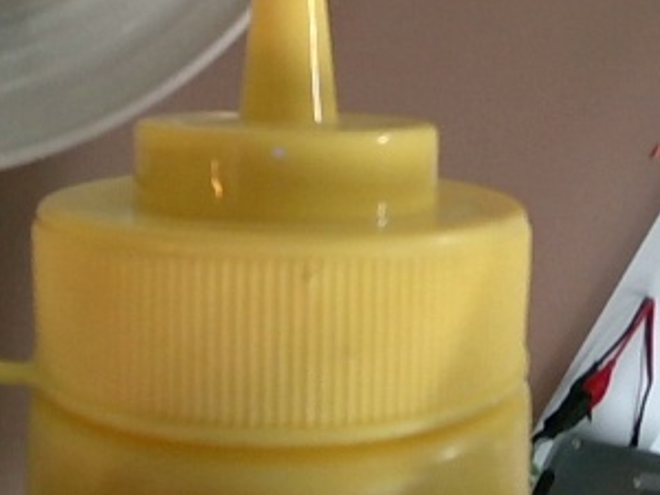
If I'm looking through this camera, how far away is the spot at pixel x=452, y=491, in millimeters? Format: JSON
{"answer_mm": 89}

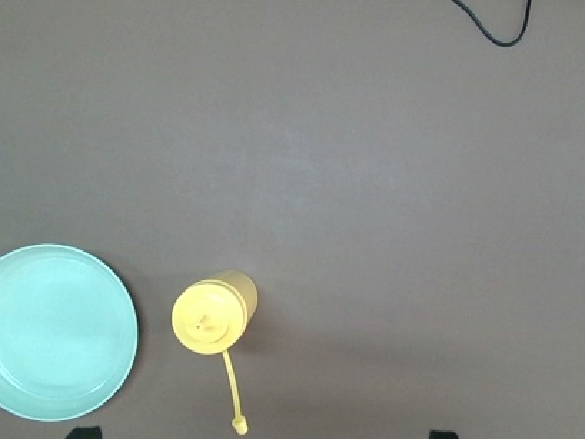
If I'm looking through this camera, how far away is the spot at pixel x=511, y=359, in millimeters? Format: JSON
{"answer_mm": 628}

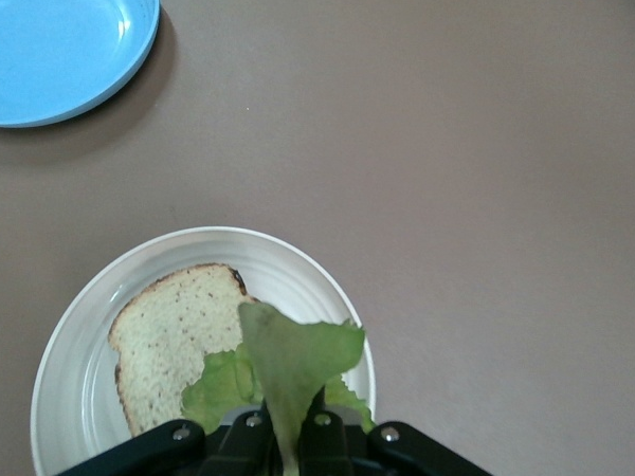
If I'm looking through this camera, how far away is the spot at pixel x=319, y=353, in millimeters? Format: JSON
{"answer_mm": 134}

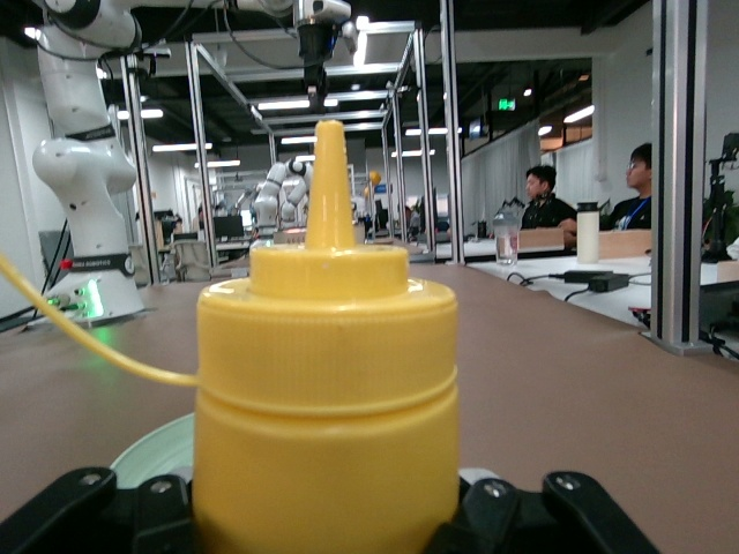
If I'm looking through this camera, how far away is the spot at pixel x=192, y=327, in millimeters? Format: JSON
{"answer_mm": 883}

